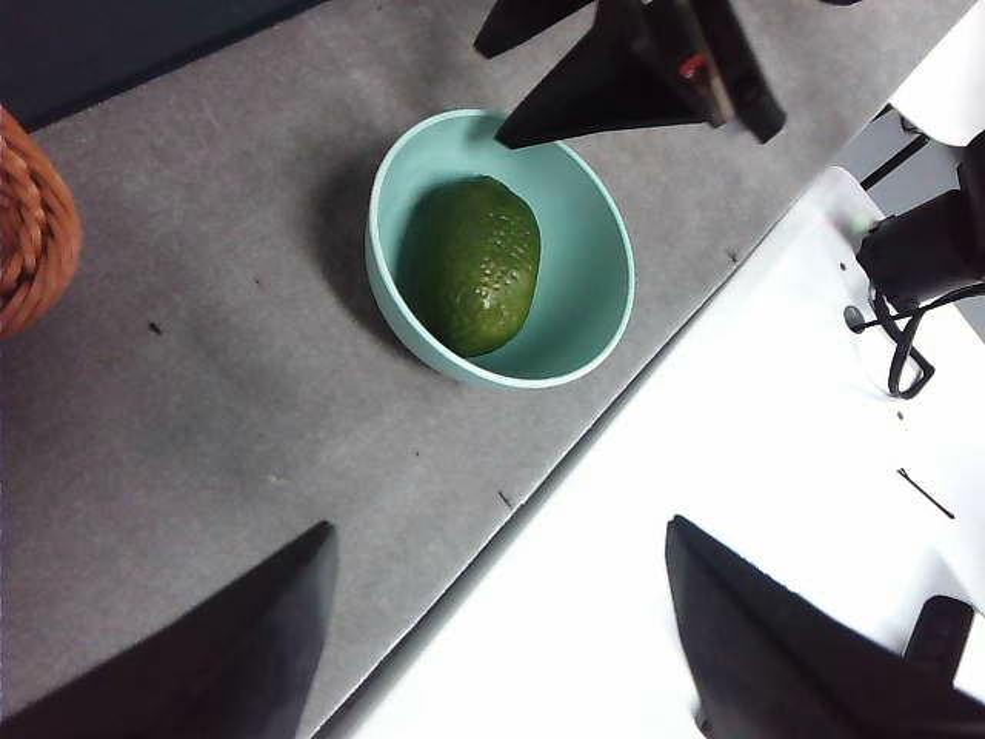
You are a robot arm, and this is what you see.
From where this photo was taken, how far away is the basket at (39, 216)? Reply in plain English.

The estimated depth of the basket at (39, 216) from the camera is 19.7 centimeters.

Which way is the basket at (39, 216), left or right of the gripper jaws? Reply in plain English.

In this image, the basket at (39, 216) sits on the gripper's left.

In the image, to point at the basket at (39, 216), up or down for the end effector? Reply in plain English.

In this camera frame, the fingers aim at the basket at (39, 216) once they move up.

